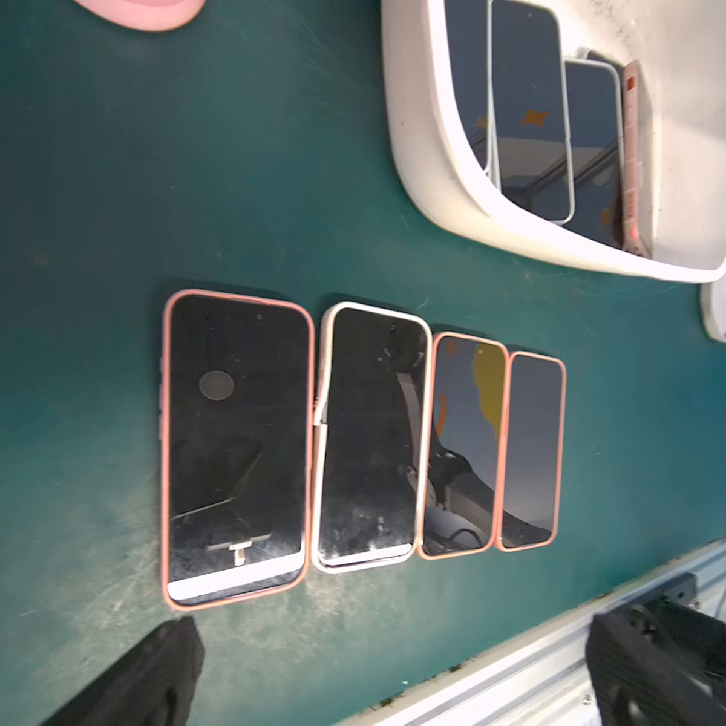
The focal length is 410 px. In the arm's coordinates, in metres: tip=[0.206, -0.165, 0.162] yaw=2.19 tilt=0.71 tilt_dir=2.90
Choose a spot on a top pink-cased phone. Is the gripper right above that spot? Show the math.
Top pink-cased phone: pixel (222, 296)
Going straight down, the gripper lands at: (247, 481)
Gap right in the picture: about -0.011 m
Gap up in the picture: about 0.090 m
Picture right, in the arm's axes = (cos(yaw), sin(yaw)) = (cos(2.19), sin(2.19)) = (-0.580, 0.814)
Picture up, in the arm's axes = (-sin(yaw), cos(yaw)) = (-0.814, -0.580)
Move = gap right * picture right + gap up * picture up = -0.011 * (-0.580, 0.814) + 0.090 * (-0.814, -0.580) = (-0.067, -0.061) m
Target = tip + move = (0.206, -0.165) + (-0.067, -0.061) = (0.139, -0.226) m
Length of the move = sqrt((-0.067)^2 + (-0.061)^2) = 0.091 m
Lined up (within 0.02 m)? 0.091 >= 0.02, so no
